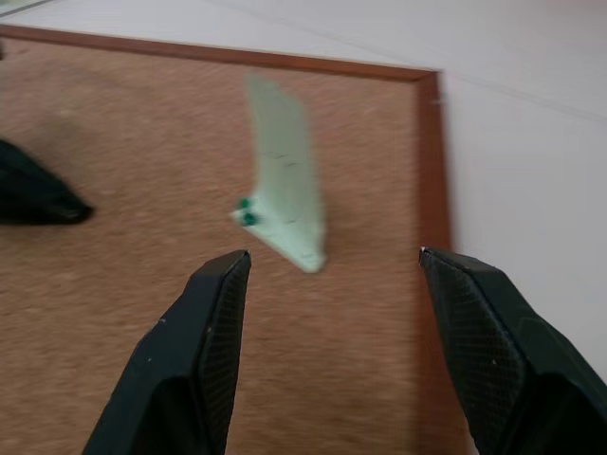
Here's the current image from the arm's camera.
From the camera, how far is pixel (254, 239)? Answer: 17.0 cm
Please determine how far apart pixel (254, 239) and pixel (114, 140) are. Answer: 11.1 cm
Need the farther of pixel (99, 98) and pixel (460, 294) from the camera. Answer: Pixel (99, 98)
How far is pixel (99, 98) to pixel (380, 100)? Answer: 18.5 cm
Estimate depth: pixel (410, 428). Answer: 12.1 cm
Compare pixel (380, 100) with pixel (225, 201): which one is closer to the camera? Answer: Pixel (225, 201)
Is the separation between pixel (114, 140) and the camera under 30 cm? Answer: Yes
